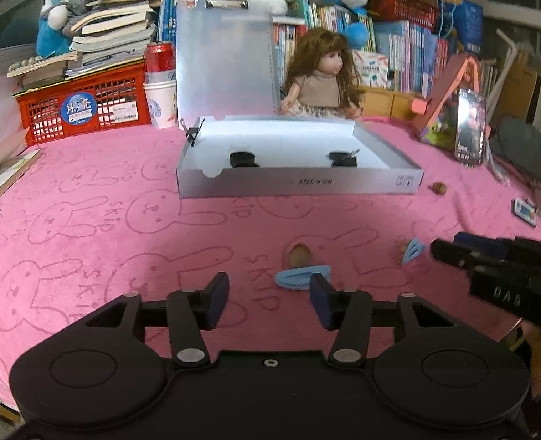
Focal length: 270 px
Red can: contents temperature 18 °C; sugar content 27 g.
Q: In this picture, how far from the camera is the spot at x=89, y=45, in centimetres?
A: ~38 cm
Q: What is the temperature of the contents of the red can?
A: 18 °C
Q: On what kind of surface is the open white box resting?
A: It is resting on a table covered with a pink patterned cloth.
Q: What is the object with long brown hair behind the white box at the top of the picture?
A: It is a doll.
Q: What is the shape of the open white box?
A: The open white box is rectangular.
